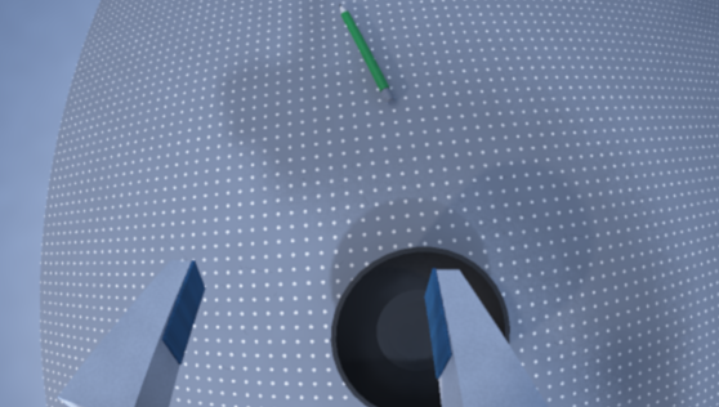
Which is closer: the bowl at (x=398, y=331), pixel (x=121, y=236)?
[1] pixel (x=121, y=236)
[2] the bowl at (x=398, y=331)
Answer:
[2] the bowl at (x=398, y=331)
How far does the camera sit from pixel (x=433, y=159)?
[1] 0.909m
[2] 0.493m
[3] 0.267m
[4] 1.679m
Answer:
[3] 0.267m
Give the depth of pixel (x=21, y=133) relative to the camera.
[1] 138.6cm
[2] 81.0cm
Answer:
[1] 138.6cm
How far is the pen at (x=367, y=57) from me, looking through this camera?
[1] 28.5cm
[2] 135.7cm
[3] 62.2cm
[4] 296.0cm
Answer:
[1] 28.5cm
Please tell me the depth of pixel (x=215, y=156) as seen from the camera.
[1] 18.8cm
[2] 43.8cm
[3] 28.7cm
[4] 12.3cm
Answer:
[3] 28.7cm
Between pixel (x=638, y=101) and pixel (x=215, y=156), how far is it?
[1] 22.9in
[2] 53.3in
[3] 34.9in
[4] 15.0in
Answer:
[4] 15.0in
